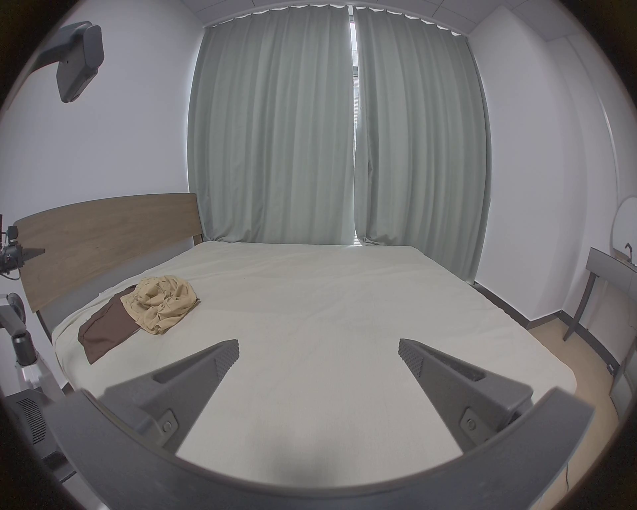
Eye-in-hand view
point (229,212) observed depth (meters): 1.42
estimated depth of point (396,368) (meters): 0.34
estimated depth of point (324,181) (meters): 1.31
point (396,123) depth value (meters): 1.08
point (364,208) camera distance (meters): 1.37
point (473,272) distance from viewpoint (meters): 1.40
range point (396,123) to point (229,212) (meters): 1.60
